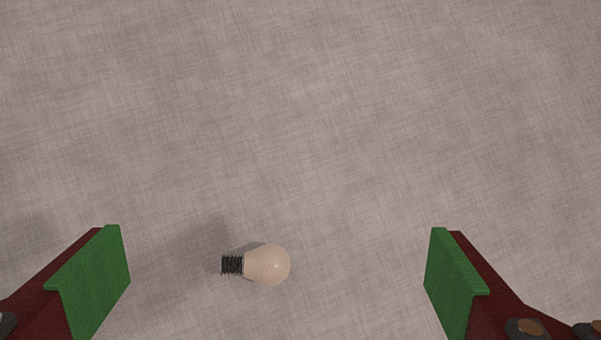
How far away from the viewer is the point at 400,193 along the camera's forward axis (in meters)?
0.253

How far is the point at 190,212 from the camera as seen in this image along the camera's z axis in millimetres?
230

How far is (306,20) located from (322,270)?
17.4 centimetres

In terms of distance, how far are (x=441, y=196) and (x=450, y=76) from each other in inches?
3.54

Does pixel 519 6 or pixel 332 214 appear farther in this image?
pixel 519 6

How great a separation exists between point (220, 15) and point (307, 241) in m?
0.165

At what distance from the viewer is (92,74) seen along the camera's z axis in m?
0.231

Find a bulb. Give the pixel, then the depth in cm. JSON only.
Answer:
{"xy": [259, 265], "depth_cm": 21.0}

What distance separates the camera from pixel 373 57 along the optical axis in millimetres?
262

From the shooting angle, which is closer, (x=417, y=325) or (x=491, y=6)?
(x=417, y=325)

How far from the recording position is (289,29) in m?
0.255

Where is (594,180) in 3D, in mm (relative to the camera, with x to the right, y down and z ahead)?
(226, 8, 279)

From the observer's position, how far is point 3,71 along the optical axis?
223 millimetres

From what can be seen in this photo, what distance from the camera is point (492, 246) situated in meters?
0.259

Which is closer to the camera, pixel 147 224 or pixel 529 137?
pixel 147 224

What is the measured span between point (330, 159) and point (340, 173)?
0.039 feet

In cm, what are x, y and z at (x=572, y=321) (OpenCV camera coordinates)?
(19.6, 10.9, 26.2)

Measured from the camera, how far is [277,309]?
0.758 feet
